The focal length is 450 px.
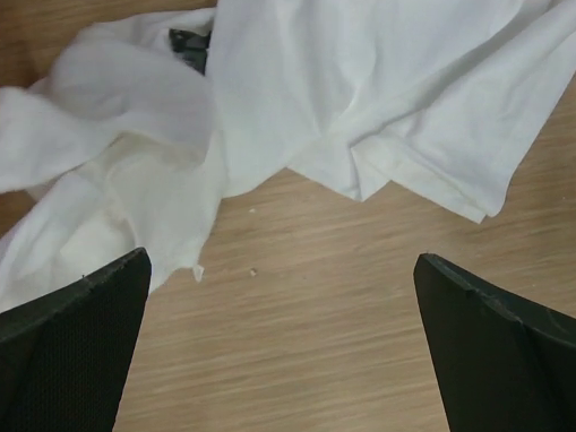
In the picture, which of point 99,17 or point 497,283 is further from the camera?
point 497,283

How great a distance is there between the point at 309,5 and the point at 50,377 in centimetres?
30.5

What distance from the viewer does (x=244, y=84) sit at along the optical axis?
1.105ft

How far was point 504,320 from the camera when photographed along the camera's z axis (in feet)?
0.29

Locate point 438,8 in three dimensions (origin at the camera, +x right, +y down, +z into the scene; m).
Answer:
(0.114, -0.157, 0.327)

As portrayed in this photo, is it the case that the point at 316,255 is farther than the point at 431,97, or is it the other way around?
the point at 316,255

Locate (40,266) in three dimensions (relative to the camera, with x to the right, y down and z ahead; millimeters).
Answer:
(-169, 34, 305)

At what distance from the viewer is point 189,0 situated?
327 millimetres

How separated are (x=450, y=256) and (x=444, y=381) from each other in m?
0.28

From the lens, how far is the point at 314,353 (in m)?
0.41

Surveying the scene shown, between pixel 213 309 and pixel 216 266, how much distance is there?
1.58 inches

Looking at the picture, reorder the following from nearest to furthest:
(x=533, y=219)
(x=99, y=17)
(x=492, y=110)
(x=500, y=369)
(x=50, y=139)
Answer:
(x=500, y=369), (x=50, y=139), (x=99, y=17), (x=492, y=110), (x=533, y=219)

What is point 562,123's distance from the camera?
36.1 centimetres

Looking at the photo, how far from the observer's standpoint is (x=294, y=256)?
1.248 feet

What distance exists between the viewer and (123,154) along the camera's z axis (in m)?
0.29

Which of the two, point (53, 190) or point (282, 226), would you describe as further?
point (282, 226)

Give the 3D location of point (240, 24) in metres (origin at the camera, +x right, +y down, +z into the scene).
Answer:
(-0.035, -0.142, 0.324)

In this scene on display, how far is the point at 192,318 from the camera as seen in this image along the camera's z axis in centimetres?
39.1

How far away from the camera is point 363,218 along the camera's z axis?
37.5cm

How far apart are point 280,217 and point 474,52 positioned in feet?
0.67

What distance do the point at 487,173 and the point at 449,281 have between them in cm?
28.3

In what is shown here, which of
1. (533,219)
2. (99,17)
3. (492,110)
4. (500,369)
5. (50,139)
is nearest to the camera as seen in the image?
(500,369)

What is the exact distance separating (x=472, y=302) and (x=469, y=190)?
290mm
